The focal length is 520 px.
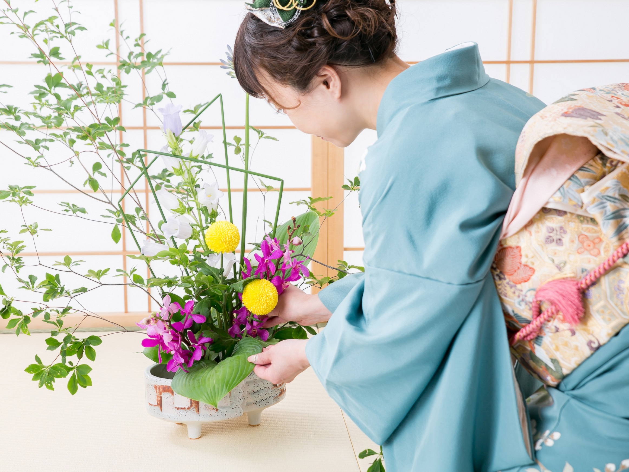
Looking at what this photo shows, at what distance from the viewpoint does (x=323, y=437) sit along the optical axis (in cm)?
133

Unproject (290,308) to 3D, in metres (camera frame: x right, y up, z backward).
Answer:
(-0.05, -0.15, -1.07)

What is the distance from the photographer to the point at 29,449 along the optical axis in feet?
4.15

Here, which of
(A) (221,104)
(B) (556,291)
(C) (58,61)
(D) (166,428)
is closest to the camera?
(B) (556,291)

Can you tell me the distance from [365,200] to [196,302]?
1.81ft

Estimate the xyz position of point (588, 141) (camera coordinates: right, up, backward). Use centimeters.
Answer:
(30, 10, -58)

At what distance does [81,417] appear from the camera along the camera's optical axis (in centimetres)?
142

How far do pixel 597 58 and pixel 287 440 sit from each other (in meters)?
2.35

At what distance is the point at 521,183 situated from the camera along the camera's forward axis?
599mm

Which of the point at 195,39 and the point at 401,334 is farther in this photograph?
the point at 195,39

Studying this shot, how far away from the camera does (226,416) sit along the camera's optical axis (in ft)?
3.82

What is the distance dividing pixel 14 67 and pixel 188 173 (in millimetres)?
1892

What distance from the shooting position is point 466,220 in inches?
23.7

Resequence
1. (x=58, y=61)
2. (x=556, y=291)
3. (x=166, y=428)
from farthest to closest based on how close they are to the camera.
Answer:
(x=58, y=61) → (x=166, y=428) → (x=556, y=291)

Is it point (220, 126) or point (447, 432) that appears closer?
point (447, 432)

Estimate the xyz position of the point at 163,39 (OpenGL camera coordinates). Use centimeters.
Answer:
(-70, 91, -241)

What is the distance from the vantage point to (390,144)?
65 cm

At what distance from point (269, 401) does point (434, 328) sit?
693 mm

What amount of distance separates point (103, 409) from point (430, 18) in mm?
2162

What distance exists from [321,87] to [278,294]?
0.44 meters

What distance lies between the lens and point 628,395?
1.89 feet

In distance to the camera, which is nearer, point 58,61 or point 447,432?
point 447,432

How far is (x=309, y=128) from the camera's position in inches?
35.4
